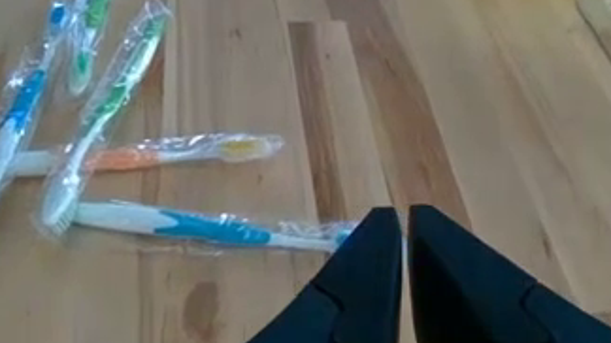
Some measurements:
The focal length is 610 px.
I'd like the distance from the camera to point (334,102). Measure in cm. Roughly is fine. Don't use digits.
Answer:
Forty centimetres.
For point (429,46) and point (206,310), whose distance to the camera is larger?
Answer:
Point (429,46).
distance camera point (161,266)
Measure in cm. Roughly is fine. Don't use digits.
Answer:
Thirty-two centimetres.
How far apart, point to point, are point (429,46) and point (189,130) (cm)? Roughly is fine. Don't use digits.
Answer:
Eighteen centimetres.
What is the distance between the camera and point (142,38) (cm)? Roughly is fine. Don't use digits.
Answer:
Forty-two centimetres.
Which is at less depth: point (189,130) or point (191,14)?
Answer:
Point (189,130).
